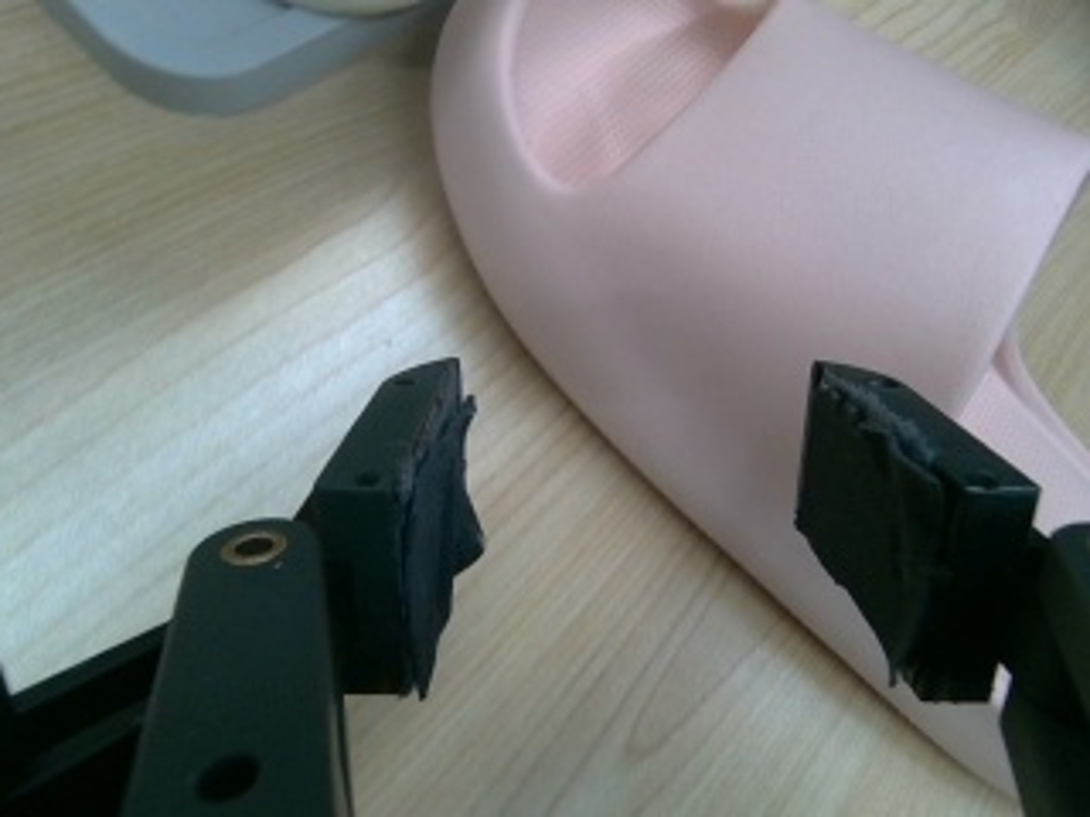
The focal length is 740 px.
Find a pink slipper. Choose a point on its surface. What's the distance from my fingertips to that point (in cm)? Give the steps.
Where the fingertips would meet: pixel (628, 421), depth ≈ 11.2 cm
Pink slipper: pixel (754, 202), depth ≈ 14.0 cm
Forward = object depth - fingertip depth = 14.0 - 11.2 = 2.8 cm
Right of the fingertips ≈ 2.7 cm
Down from the fingertips ≈ -4.1 cm
Total distance = sqrt(forward^2 + right^2 + down^2) = sqrt(2.8^2 + 2.7^2 + (-4.1)^2) = 5.7 cm
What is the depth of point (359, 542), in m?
0.074
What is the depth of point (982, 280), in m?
0.129
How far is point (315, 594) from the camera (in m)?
0.065
